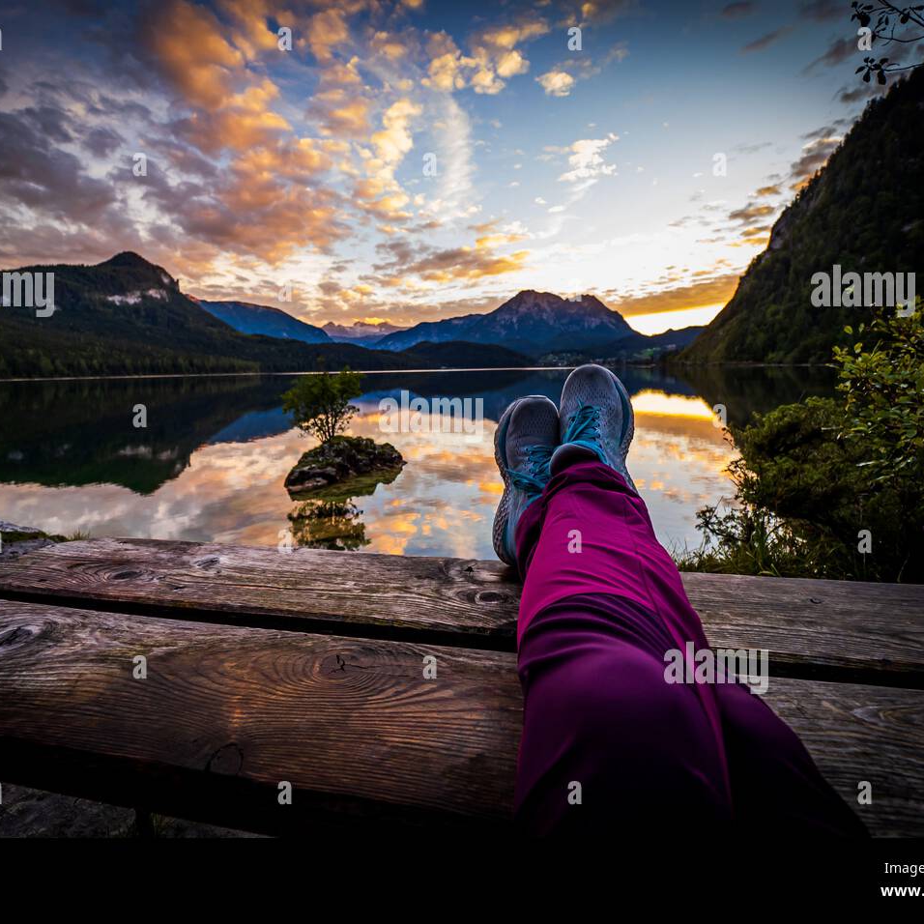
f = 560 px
Between the purple pants and the sneaker located at (522, 464), what's closest to the camera?
A: the sneaker
B: the purple pants

B

Camera-to-point at (644, 726) range?
A: 46.4 in
B: 22.2 in

B

From the camera, how far is the point at (19, 761)?
A: 45.4 in
B: 22.9 in
C: 32.2 in
D: 64.0 in

B

Is the camera more than 9.6 in away from the point at (559, 783)?
A: No
B: Yes

B

Tell me if the point at (682, 772) is nearer to the camera than 50 in.
A: No
B: Yes

B

